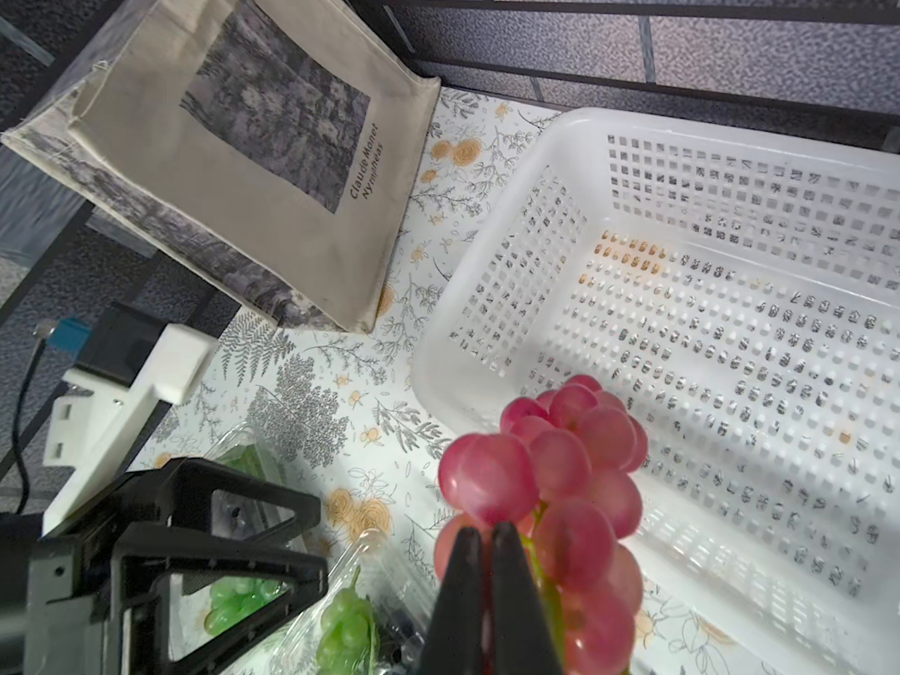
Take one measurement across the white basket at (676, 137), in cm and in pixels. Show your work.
Physical size ≈ 27.3 cm
Opposite edges: (747, 652), (831, 144)
Size in the image = √((831 − 747)² + (652 − 144)²) = 515 px
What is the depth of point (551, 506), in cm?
11.0
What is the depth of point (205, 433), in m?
0.57
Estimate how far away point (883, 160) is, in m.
0.28
